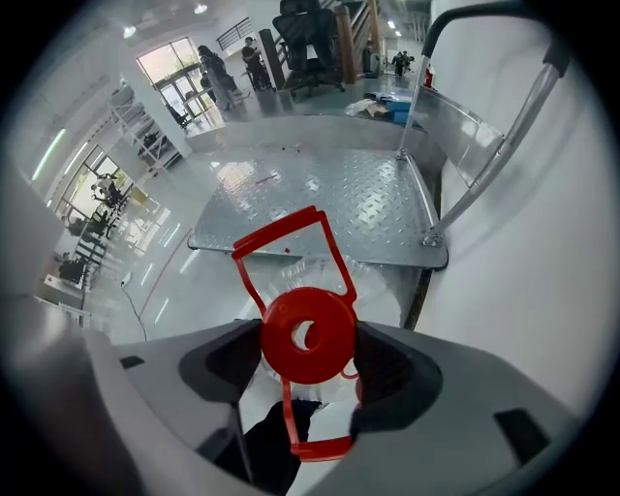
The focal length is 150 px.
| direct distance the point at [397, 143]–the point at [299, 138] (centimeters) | 73.9 |
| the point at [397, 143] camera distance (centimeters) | 69.3 |
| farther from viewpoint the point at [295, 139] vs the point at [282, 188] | point at [295, 139] |
